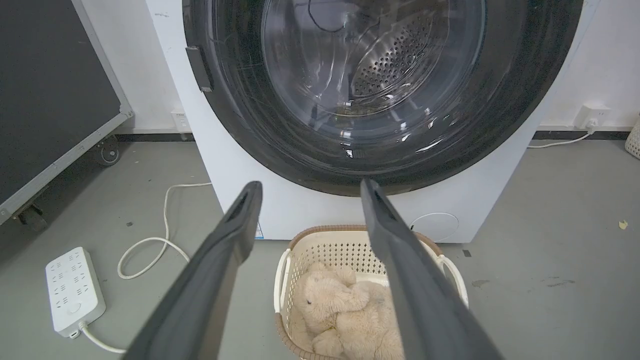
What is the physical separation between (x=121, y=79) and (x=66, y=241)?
63.8 cm

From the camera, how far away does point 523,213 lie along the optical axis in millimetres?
699

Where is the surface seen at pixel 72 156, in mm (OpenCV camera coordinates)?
(-826, -59, 787)

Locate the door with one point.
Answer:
(250,124)

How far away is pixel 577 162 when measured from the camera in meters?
0.856

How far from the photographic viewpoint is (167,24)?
1.079 ft

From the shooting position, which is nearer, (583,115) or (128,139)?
(583,115)

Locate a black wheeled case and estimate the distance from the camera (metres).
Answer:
[50,89], 0.706 metres

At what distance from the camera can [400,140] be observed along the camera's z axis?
1.338 ft

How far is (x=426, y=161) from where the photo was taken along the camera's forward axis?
1.301 ft

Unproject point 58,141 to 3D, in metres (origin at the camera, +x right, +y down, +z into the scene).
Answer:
(-0.830, -0.104, 0.743)

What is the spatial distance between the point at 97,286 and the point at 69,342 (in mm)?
124

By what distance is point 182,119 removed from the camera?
103.6 centimetres

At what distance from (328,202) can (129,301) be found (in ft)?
1.720

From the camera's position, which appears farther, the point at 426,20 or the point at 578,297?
the point at 578,297

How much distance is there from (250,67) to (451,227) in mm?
537

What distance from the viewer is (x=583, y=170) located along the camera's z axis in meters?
0.825

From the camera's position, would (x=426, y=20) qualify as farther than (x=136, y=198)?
No

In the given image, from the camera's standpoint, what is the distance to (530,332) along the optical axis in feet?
1.525
